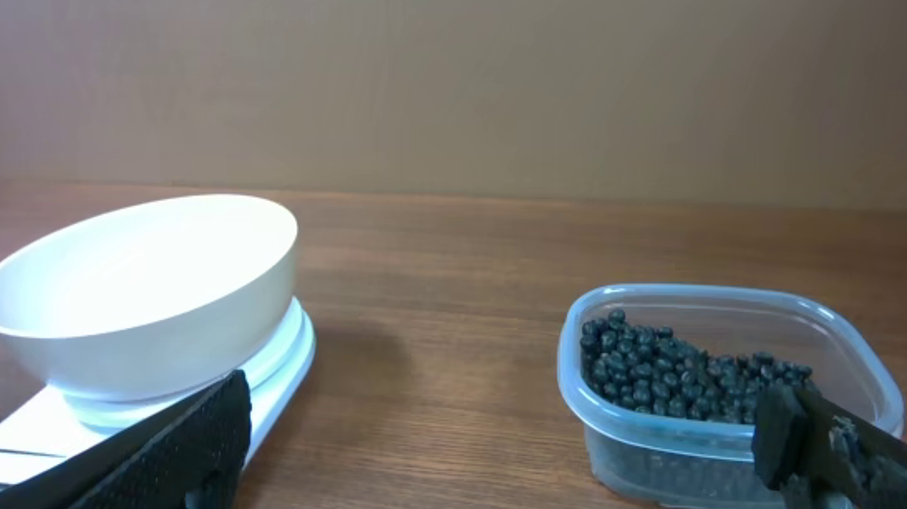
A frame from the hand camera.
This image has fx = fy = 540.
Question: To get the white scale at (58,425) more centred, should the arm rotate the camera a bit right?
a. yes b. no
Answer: b

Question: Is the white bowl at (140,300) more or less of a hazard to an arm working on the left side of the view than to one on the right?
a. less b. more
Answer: b

